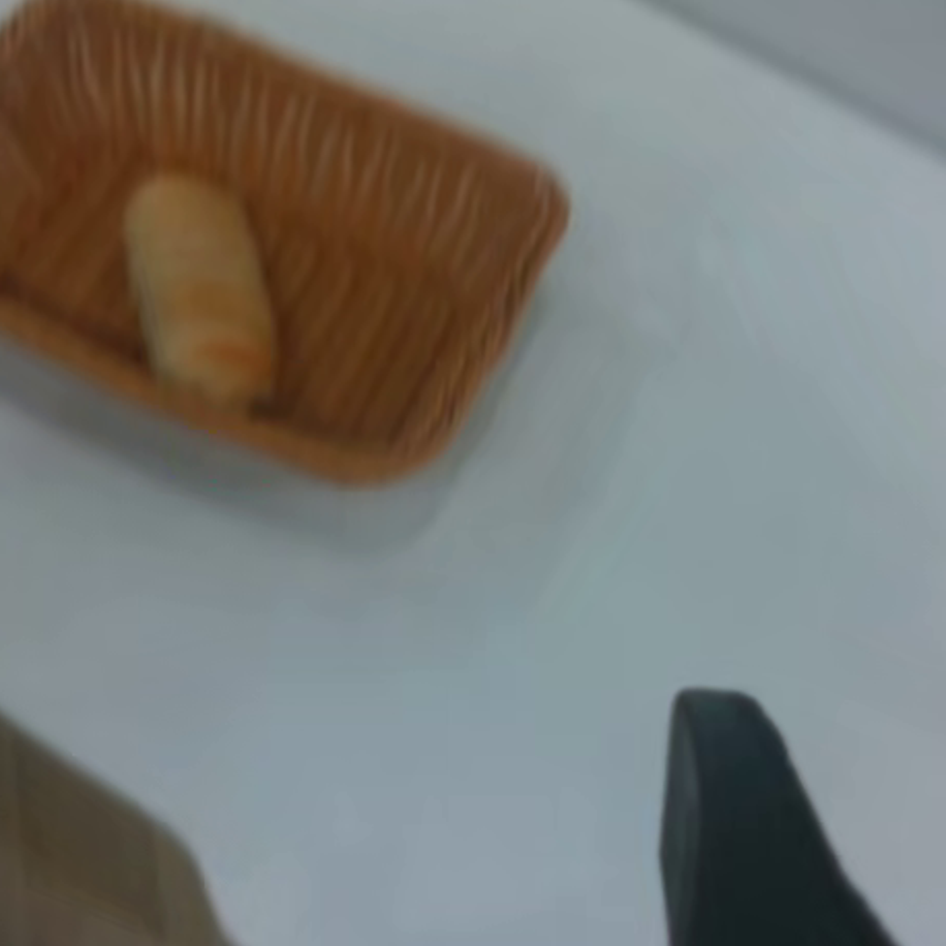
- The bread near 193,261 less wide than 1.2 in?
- No.
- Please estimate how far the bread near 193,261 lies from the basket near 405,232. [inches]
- Around 4.7 in.
